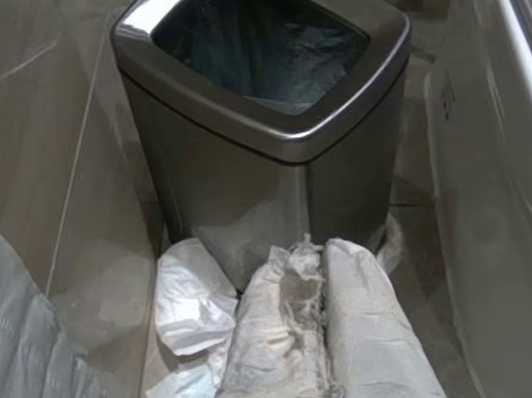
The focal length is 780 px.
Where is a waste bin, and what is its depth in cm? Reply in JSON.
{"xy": [257, 45], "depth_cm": 77.0}
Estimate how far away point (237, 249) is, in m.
0.805
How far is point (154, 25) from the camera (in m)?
0.688
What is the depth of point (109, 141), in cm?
73.5
